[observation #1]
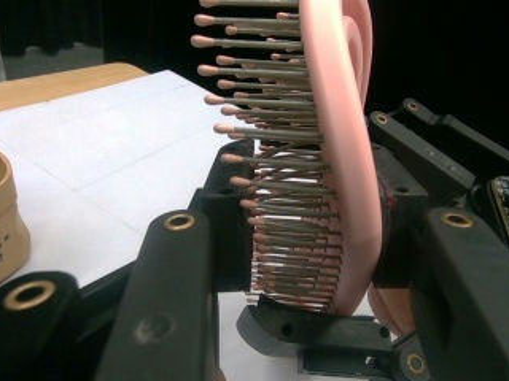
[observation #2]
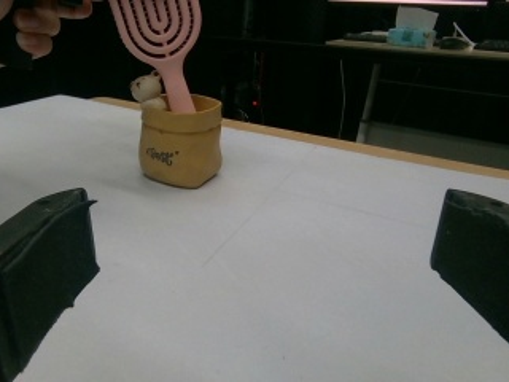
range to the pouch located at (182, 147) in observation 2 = 12.4 inches
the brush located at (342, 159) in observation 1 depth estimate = 2.8 inches
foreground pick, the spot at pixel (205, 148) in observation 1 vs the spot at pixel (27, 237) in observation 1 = the spot at pixel (27, 237) in observation 1
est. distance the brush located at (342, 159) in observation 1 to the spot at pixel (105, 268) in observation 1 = 9.7 inches
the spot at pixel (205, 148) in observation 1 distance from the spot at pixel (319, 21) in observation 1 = 14.2 inches
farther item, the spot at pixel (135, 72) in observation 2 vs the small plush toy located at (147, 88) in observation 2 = the spot at pixel (135, 72) in observation 2
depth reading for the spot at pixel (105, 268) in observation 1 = 10.6 inches
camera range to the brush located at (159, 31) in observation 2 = 11.4 inches
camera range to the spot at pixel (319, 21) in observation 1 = 2.9 inches
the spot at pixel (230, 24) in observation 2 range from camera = 76.4 inches
